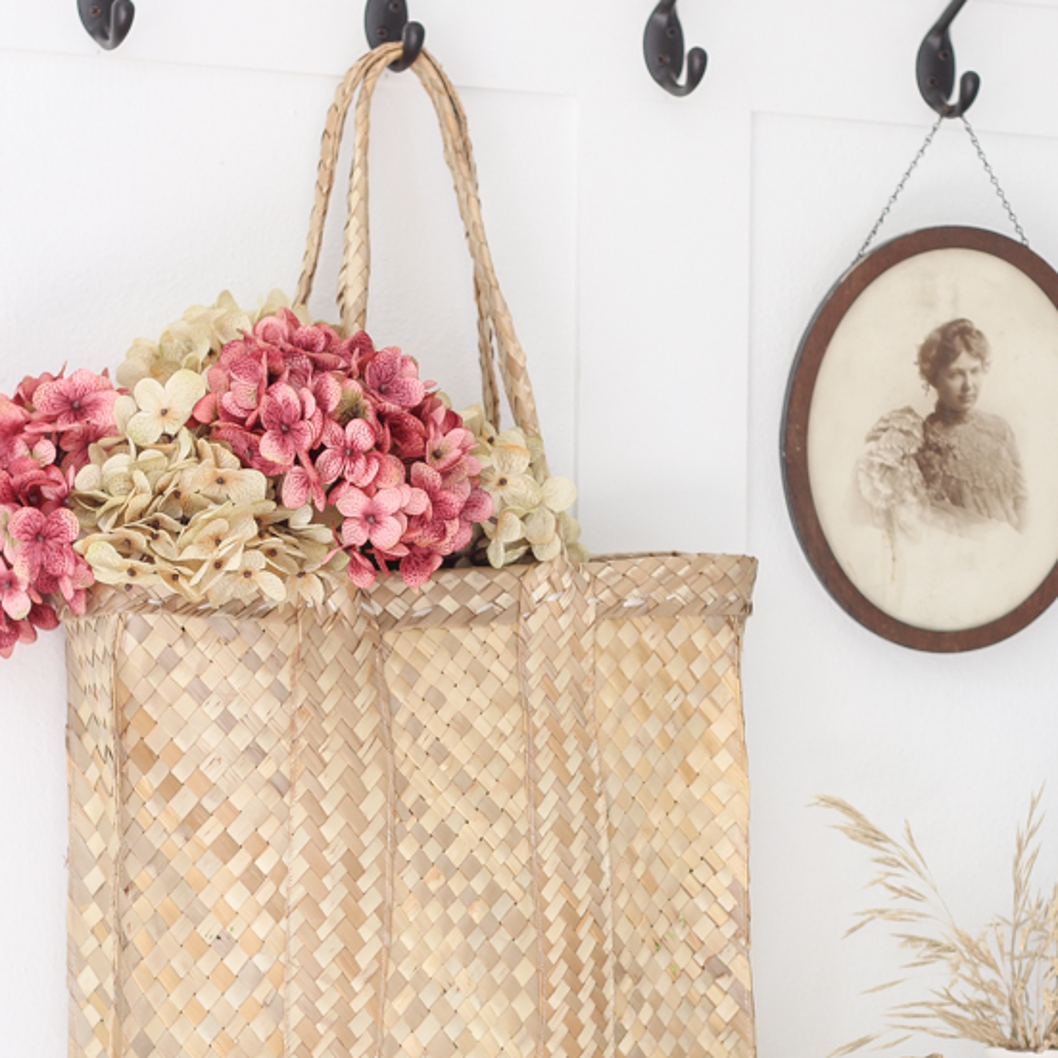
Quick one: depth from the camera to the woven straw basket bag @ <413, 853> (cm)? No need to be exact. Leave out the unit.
177

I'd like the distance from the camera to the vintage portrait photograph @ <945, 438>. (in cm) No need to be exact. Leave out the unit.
194

